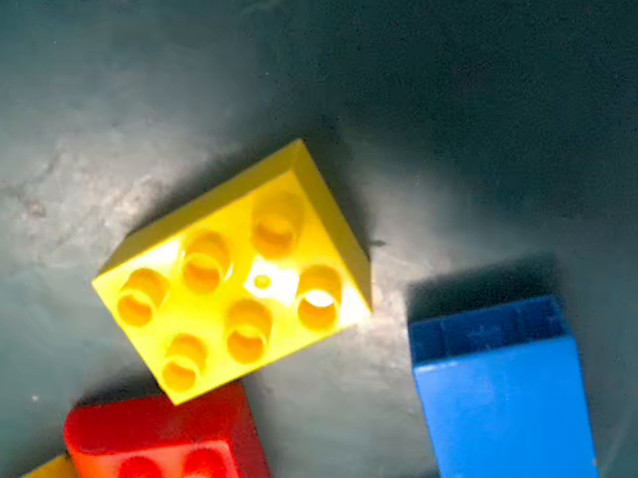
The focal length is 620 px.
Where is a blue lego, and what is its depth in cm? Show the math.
Pixel: (495, 362)
Edges: (429, 426), (585, 395)
Size in pixels = sqrt((585 - 429)^2 + (426 - 395)^2) = 159 px
Real size: about 3.2 cm
Depth = focal length * real size / size in pixels = 620 * 3.2 / 159 = 12.5 cm
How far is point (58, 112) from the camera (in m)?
0.136
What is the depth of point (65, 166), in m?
0.140
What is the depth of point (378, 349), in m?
0.146
